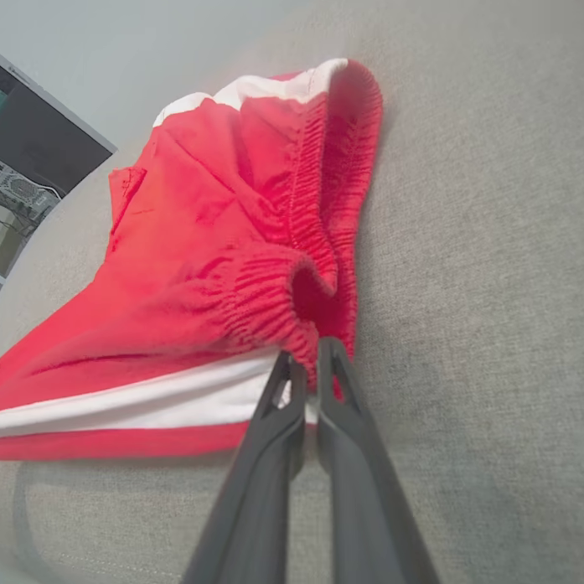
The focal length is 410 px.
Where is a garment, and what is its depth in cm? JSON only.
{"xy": [132, 379], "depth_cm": 18.2}
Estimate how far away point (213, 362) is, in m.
0.162
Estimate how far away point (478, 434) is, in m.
0.137
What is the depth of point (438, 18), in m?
0.221
